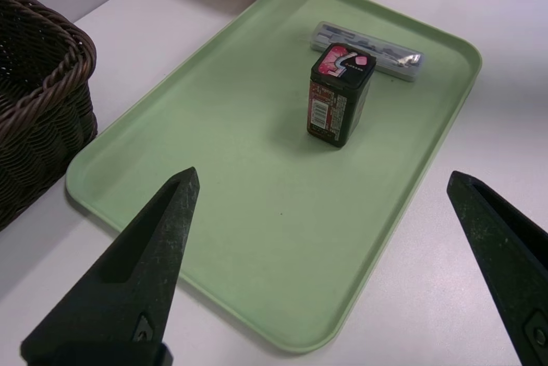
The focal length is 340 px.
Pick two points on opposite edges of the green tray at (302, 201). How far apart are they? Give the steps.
True span ≈ 27.1 cm
Opposite edges: (163, 80), (402, 210)
Apparent span = √((402 − 163)² + (210 − 80)²) = 272 px
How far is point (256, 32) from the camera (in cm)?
39.6
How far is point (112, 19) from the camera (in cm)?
40.4
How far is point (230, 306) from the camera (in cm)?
25.4
